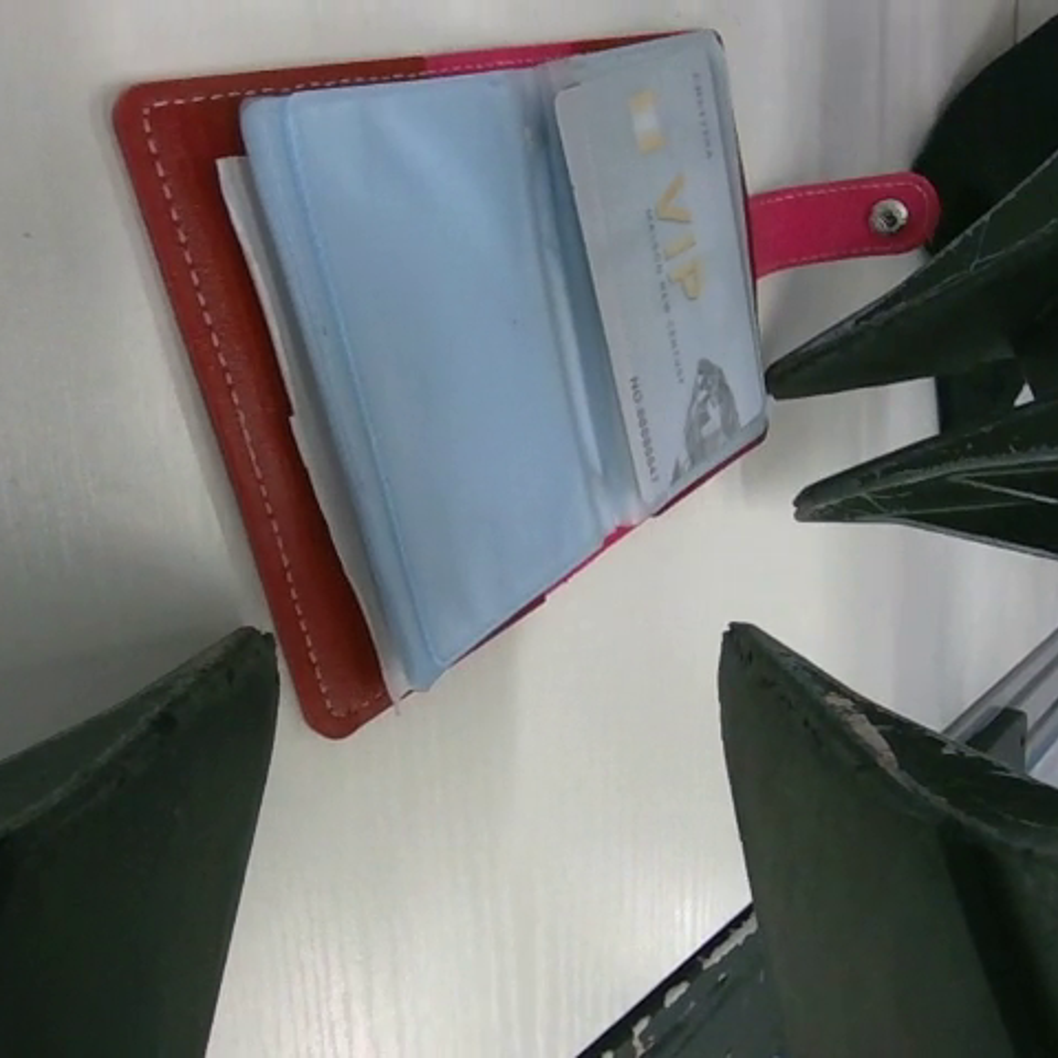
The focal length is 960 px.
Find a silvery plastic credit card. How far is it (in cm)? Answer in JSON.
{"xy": [655, 170], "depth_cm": 20.0}
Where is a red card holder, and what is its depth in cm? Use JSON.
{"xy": [175, 115], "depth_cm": 13.2}
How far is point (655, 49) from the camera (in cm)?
19.8
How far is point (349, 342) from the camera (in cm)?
14.8
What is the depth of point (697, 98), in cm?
20.9
